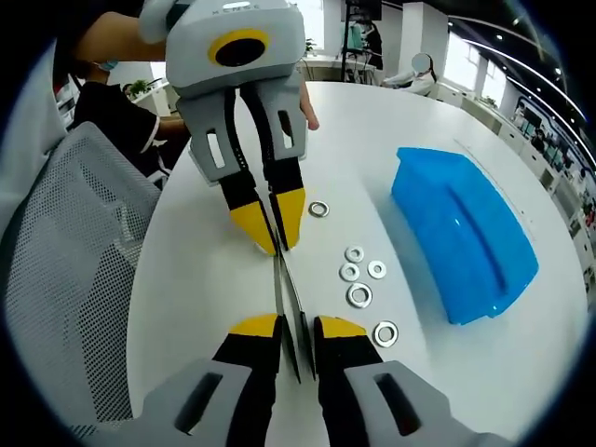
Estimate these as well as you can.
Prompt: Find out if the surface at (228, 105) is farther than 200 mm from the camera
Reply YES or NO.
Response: NO.

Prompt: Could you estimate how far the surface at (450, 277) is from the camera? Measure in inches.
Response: 4.4 in.

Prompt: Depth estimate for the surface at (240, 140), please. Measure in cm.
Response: 27.4 cm.

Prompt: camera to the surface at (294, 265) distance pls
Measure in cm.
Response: 14.7 cm.

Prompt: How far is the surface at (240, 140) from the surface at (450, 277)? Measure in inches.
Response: 12.3 in.

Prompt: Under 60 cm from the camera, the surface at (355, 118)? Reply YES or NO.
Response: YES.

